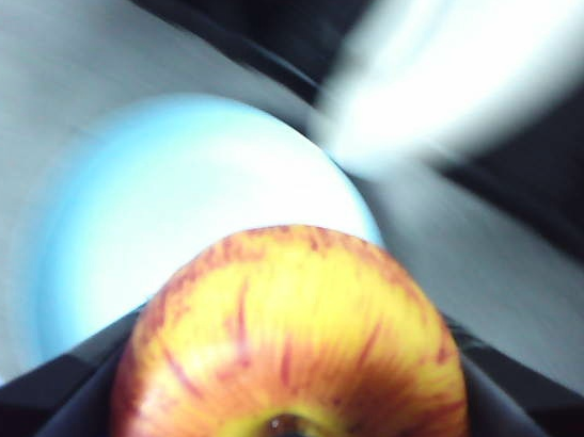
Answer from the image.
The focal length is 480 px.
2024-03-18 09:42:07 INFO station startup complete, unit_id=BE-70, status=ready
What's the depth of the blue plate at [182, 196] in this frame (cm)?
The blue plate at [182, 196] sits 28.8 centimetres from the camera.
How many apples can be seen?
Just one
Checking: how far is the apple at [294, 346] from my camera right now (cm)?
From where the picture was taken, the apple at [294, 346] is about 7.0 centimetres away.
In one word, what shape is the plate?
Round
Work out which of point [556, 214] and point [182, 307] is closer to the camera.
Of point [556, 214] and point [182, 307], nearest the camera position is point [182, 307].
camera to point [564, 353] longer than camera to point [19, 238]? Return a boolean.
false
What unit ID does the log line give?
BE-70
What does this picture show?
A red and yellow apple is close to the camera, with a pale blue plate on a grey surface behind it and a blurry white object near the top right.
